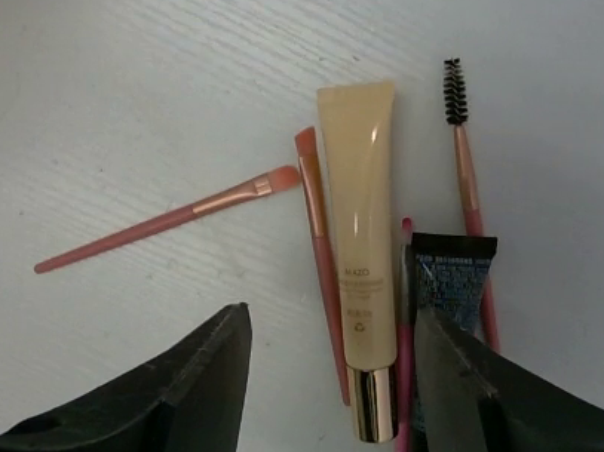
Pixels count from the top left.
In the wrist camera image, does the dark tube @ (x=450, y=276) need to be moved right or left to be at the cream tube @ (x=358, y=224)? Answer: left
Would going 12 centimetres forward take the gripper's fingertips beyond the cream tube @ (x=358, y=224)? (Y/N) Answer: Y.
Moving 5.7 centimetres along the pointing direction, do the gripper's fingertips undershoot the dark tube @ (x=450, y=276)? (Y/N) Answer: N.
